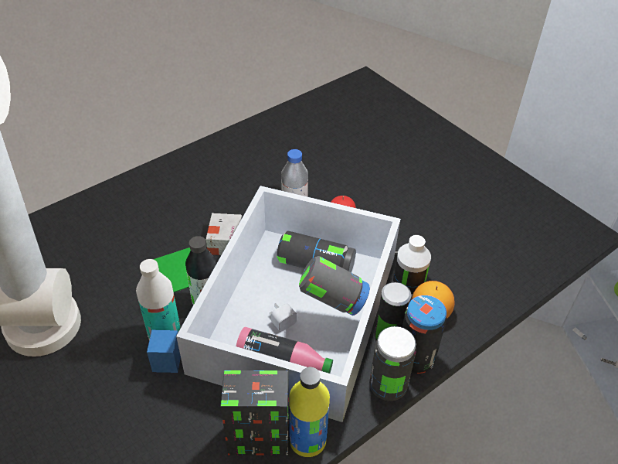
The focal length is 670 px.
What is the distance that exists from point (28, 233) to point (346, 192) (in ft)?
2.379

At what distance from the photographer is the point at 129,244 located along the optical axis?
1434 mm

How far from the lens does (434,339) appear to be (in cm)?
114.6

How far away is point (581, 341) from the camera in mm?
2264

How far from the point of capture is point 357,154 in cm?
166.0

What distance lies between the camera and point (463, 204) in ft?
5.055

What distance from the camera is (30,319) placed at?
46.34 inches

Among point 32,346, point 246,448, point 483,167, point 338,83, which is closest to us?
point 246,448

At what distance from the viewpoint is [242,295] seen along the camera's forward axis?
4.396 ft

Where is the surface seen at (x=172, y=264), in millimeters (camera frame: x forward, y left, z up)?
(1396, 286, -67)

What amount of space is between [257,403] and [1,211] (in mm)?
499

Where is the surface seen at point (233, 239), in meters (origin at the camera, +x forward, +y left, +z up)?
(1.287, 0.146, -0.014)

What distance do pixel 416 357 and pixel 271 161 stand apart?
0.664 metres

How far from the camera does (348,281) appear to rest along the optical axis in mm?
1183

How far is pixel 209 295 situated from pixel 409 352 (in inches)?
14.63

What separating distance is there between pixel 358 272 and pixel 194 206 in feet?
1.361

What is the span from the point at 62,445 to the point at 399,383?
0.577 meters

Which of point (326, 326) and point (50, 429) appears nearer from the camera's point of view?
point (50, 429)

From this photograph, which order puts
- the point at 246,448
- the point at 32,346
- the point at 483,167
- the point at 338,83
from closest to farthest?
the point at 246,448, the point at 32,346, the point at 483,167, the point at 338,83

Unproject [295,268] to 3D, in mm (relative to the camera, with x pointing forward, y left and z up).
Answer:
(1392, 28, -77)

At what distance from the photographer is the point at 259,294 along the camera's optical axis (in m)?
1.343

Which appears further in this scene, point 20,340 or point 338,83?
point 338,83
